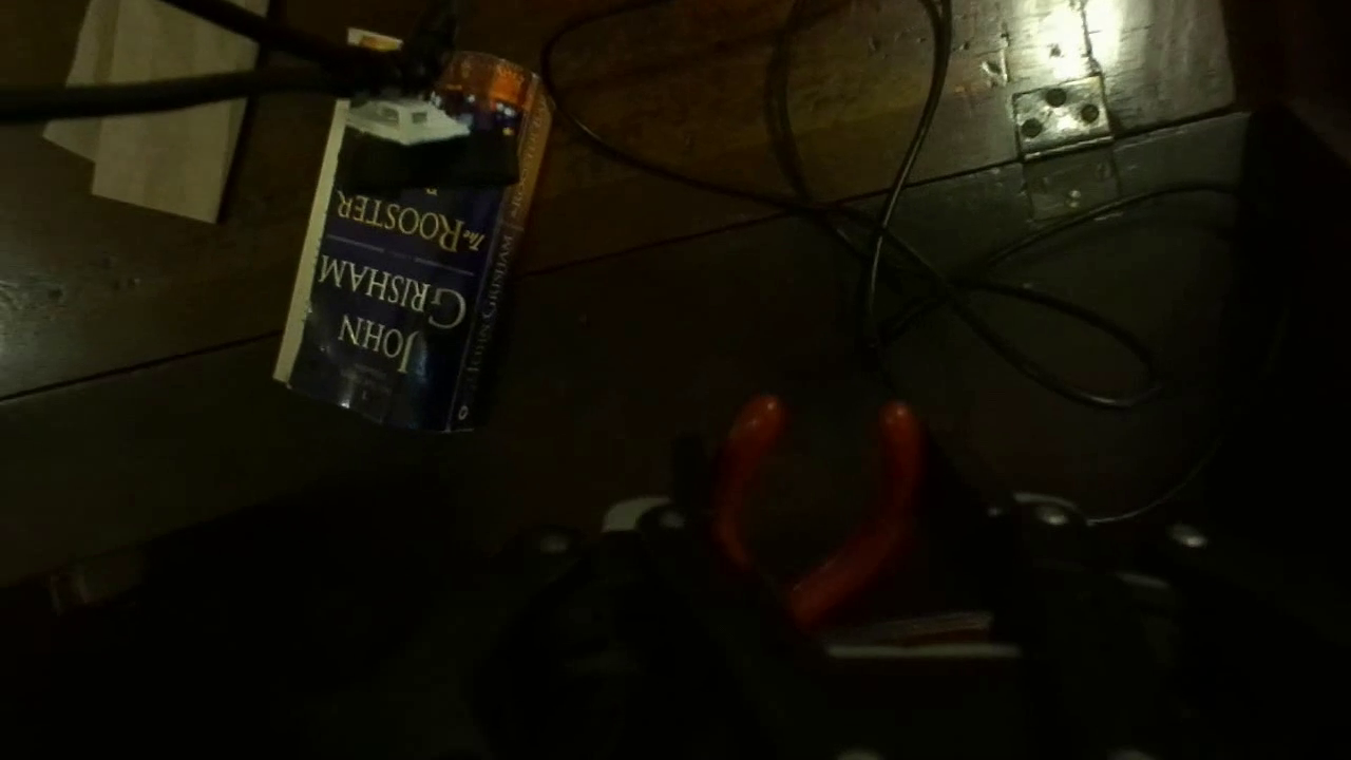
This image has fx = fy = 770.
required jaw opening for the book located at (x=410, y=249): 11 cm.
